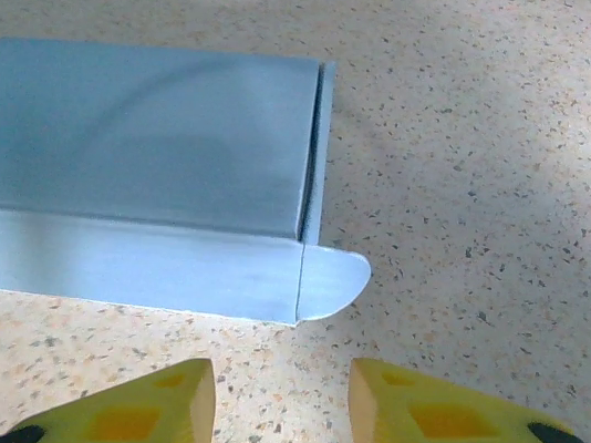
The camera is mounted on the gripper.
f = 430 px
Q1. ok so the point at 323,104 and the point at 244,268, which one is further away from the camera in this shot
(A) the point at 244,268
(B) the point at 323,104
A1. B

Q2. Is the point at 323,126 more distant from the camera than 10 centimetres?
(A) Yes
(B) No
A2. A

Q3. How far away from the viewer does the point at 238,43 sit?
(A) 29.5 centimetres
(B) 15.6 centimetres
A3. A

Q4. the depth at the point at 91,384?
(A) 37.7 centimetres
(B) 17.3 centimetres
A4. B

